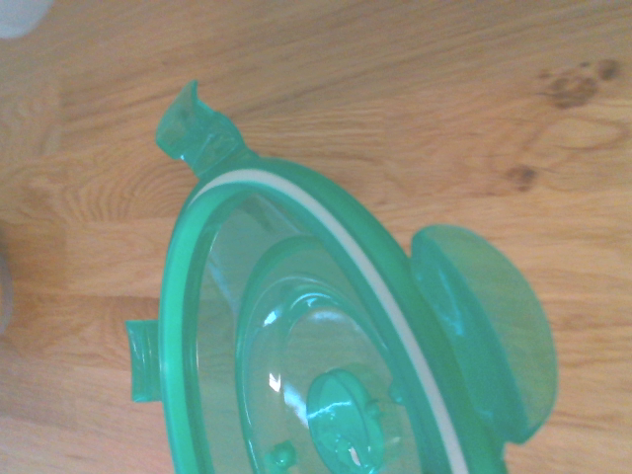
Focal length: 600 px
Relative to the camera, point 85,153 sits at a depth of 40.1 centimetres.
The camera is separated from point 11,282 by 45.1 centimetres.
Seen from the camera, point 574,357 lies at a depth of 25.8 centimetres.
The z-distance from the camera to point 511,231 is 26.3 centimetres.
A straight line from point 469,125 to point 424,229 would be 5.0 centimetres long.
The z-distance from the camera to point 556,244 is 25.5 centimetres.
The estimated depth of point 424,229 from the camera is 27.2 centimetres.
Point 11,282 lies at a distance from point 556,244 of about 38.5 centimetres.
